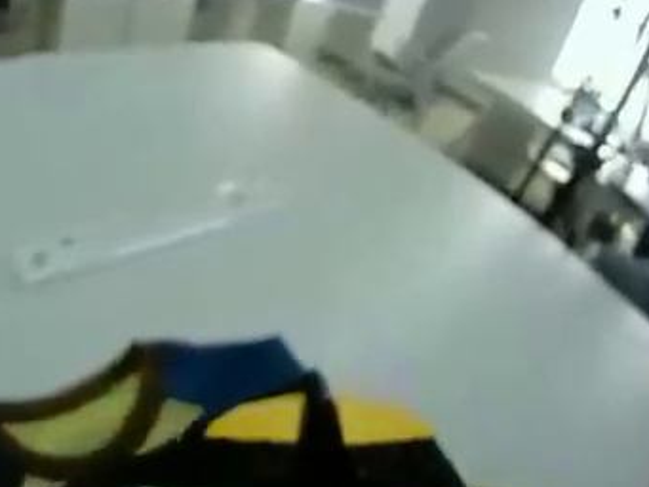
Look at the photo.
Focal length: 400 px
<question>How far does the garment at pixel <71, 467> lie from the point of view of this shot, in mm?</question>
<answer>187</answer>
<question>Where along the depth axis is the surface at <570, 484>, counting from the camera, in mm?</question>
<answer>283</answer>
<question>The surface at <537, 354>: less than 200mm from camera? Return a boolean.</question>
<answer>False</answer>
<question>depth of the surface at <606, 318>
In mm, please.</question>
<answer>516</answer>
